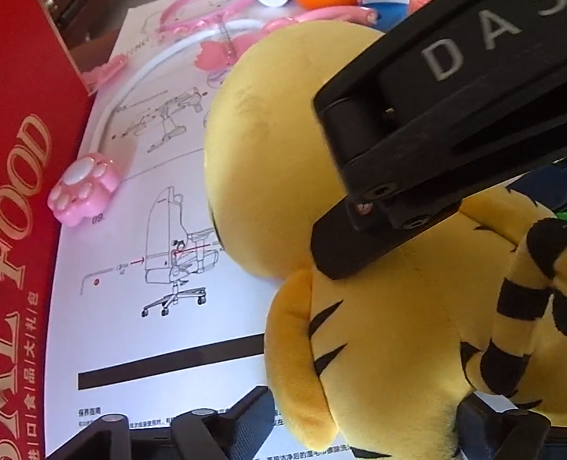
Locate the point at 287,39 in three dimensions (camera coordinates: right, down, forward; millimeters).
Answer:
(-1, -80, 160)

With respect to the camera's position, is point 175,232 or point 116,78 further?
point 116,78

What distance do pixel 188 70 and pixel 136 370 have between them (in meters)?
0.247

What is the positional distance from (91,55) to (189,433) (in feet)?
1.685

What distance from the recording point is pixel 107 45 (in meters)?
0.448

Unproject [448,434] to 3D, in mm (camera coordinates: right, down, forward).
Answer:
(50, 63, 108)

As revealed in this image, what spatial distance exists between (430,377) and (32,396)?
0.689ft

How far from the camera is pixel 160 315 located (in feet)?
0.705

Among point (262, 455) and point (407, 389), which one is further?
point (262, 455)

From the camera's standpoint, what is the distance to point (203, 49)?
32.1 cm

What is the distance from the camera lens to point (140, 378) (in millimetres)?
199

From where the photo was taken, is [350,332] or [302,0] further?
[302,0]

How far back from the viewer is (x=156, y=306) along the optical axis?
0.218 metres

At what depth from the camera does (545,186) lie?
0.136 meters

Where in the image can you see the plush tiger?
[398, 250]

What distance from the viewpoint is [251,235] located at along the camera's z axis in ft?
0.543

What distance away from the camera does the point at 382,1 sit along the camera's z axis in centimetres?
29.7

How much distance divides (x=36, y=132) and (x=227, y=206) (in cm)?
18.1
